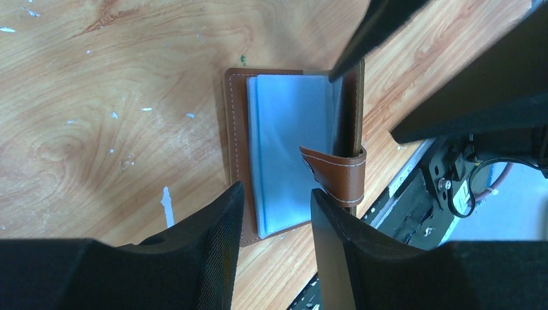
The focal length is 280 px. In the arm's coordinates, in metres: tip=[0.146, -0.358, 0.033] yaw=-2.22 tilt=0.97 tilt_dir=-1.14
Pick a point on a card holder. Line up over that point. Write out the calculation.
Card holder: at (337, 168)
Where the gripper would land: (264, 188)
Error right in the image ≈ 0.004 m
Error up in the image ≈ 0.016 m
Image right, in the arm's axes = (cos(yaw), sin(yaw)) = (cos(-2.22), sin(-2.22)) = (-0.605, -0.797)
Image up, in the arm's axes = (-sin(yaw), cos(yaw)) = (0.797, -0.605)
Move = error right × image right + error up × image up = 0.004 × (-0.605, -0.797) + 0.016 × (0.797, -0.605) = (0.010, -0.013) m
New position = tip + move = (0.146, -0.358) + (0.010, -0.013) = (0.156, -0.371) m
Distance to move = √(0.010² + (-0.013)²) = 0.016 m
Lined up already (within 0.02 m)? 0.016 < 0.02, so yes
